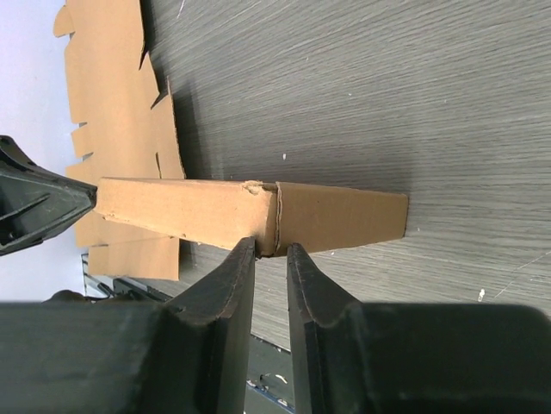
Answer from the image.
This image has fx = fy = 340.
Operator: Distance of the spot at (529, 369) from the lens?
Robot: 3.1 centimetres
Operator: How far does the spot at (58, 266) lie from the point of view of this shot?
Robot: 74.5 centimetres
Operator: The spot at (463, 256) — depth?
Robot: 21.0 centimetres
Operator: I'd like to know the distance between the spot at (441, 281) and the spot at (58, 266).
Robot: 79.8 centimetres
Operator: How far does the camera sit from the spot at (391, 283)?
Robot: 24.7 centimetres
